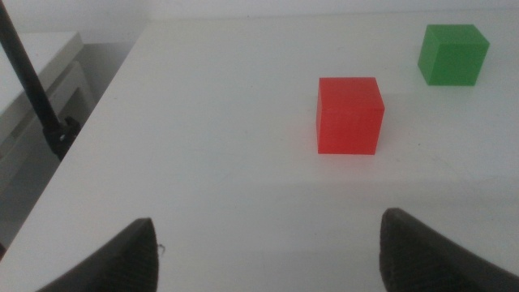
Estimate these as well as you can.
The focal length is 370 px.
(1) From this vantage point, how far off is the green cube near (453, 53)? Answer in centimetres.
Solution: About 37.8 cm.
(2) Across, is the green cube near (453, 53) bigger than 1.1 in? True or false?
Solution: true
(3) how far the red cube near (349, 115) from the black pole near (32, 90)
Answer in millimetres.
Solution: They're about 364 mm apart.
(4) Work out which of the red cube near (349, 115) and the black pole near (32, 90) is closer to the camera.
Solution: That's the red cube.
